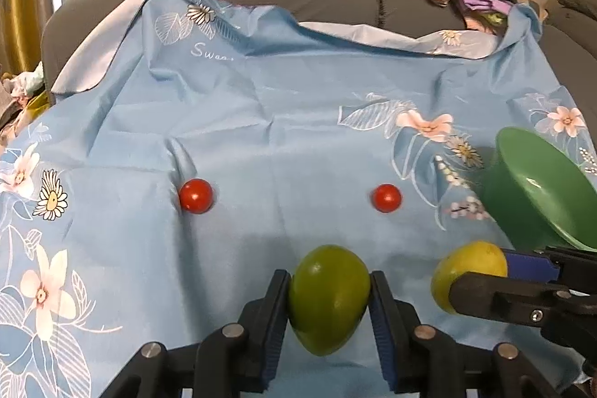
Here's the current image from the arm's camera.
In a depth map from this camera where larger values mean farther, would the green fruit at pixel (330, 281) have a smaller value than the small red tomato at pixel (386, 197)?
Yes
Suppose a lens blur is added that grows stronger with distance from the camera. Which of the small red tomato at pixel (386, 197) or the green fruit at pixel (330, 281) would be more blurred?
The small red tomato
